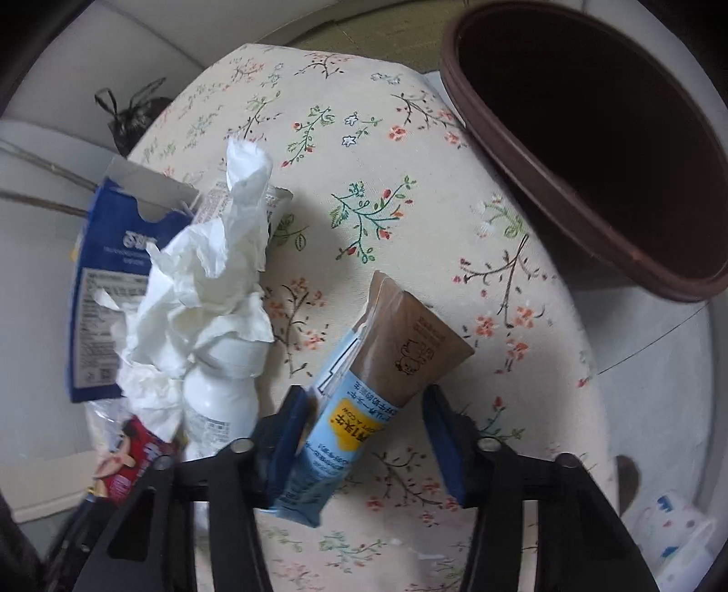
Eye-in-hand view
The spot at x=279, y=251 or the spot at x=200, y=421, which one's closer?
the spot at x=200, y=421

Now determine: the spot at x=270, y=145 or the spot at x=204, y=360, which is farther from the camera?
the spot at x=270, y=145

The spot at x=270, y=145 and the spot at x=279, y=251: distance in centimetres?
roughly 8.4 cm

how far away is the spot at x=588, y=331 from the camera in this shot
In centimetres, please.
roughly 11.5 cm

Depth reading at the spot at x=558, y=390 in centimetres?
roughly 11.1 cm

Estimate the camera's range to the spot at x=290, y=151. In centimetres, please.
roughly 15.6 cm

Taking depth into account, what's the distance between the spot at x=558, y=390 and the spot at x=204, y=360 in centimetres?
roughly 17.2 cm

